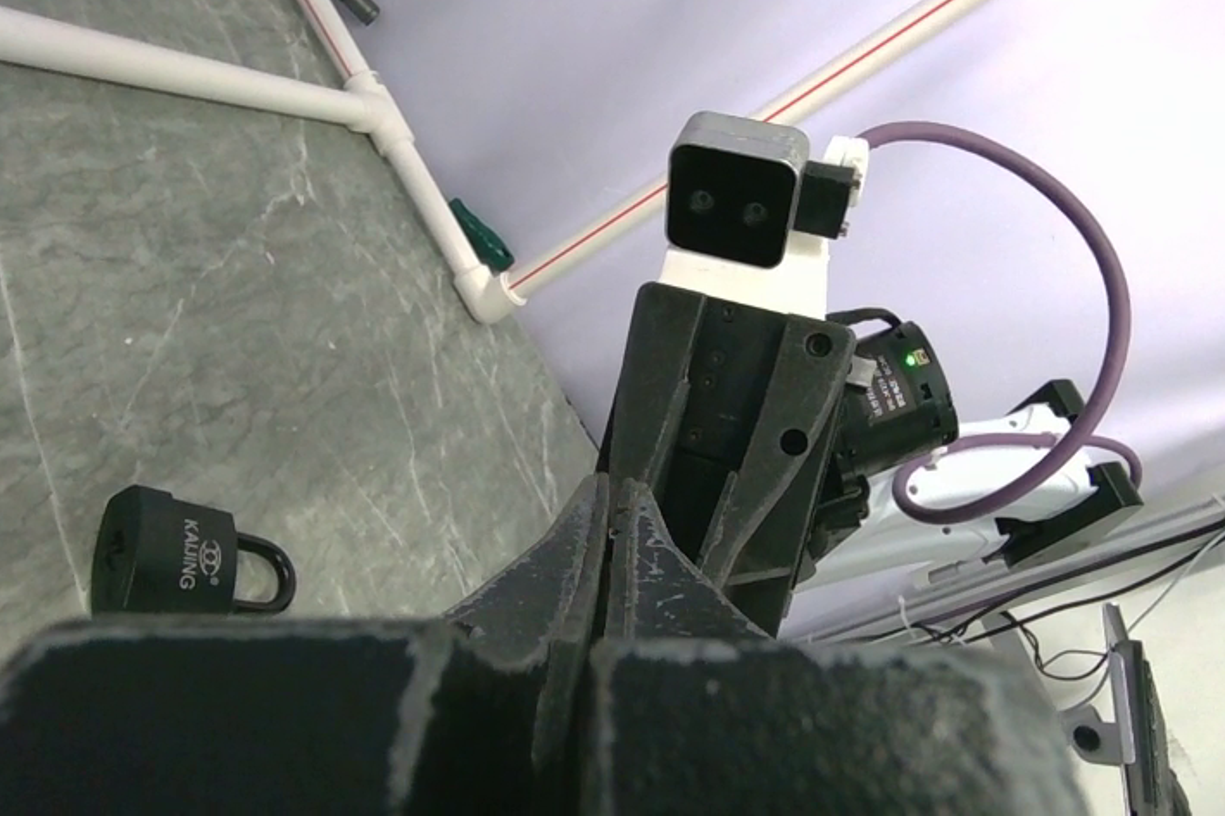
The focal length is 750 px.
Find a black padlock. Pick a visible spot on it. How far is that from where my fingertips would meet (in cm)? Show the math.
Where the fingertips would meet: pixel (619, 494), depth ≈ 14.9 cm
Black padlock: pixel (166, 547), depth ≈ 31.0 cm
Forward = object depth - fingertip depth = 31.0 - 14.9 = 16.1 cm
Right of the fingertips ≈ -19.7 cm
Down from the fingertips ≈ 4.2 cm
Total distance = √(forward² + right² + down²) = √(16.1² + (-19.7)² + 4.2²) = 25.8 cm
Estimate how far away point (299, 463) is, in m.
0.426
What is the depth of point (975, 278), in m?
0.685
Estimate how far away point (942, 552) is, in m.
0.508
